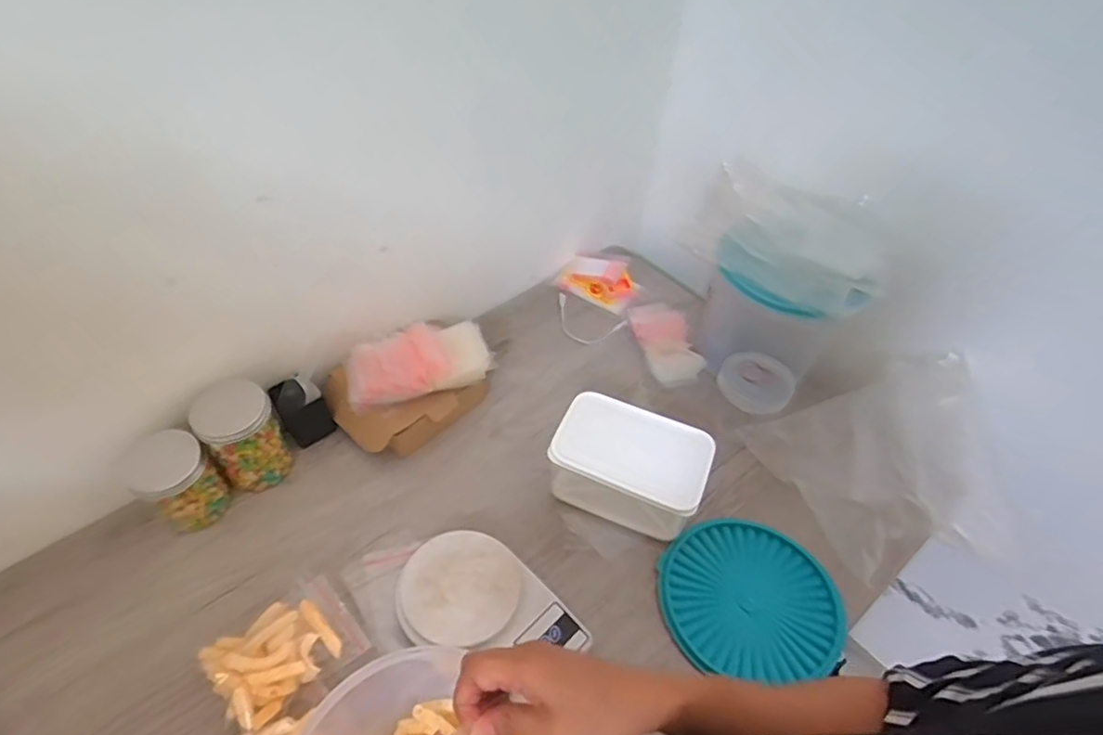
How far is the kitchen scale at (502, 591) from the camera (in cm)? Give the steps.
Endpoints: (401, 629), (589, 631)
True span ≈ 21.5 cm
Span in pixels = √((589 − 401)² + (631 − 629)²) = 188 px
Focal length ≈ 610 px
Depth = focal length × true span / span in pixels = 610 × 21.5 / 188 = 69.8 cm
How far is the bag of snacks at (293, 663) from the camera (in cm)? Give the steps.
Endpoints: (217, 695), (349, 612)
True span ≈ 16.8 cm
Span in pixels = √((349 − 217)² + (695 − 612)²) = 156 px
Depth = focal length × true span / span in pixels = 610 × 16.8 / 156 = 65.7 cm
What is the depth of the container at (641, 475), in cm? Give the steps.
Endpoints: (552, 438), (704, 492)
True span ≈ 21.1 cm
Span in pixels = √((704 − 552)² + (492 − 438)²) = 161 px
Depth = focal length × true span / span in pixels = 610 × 21.1 / 161 = 79.9 cm
